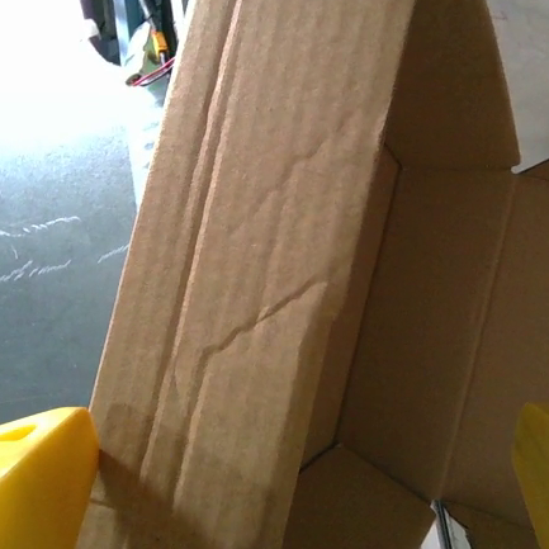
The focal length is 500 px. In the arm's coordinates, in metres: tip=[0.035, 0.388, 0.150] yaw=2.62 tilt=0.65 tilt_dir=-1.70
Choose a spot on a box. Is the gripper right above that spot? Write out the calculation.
Box: pixel (393, 364)
Where the gripper would land: (303, 434)
Error right in the picture ≈ 0.004 m
Error up in the picture ≈ 0.000 m
Picture right, in the arm's axes = (cos(yaw), sin(yaw)) = (cos(2.62), sin(2.62)) = (-0.867, 0.498)
Picture up, in the arm's axes = (-sin(yaw), cos(yaw)) = (-0.498, -0.867)
Move = error right · picture right + error up · picture up = 0.004 · (-0.867, 0.498) + 0.000 · (-0.498, -0.867) = (-0.003, 0.002) m
New position = tip + move = (0.035, 0.388) + (-0.003, 0.002) = (0.032, 0.390) m
Distance to move = √((-0.003)² + 0.002²) = 0.004 m
Lined up (within 0.02 m)? 0.004 < 0.02, so yes
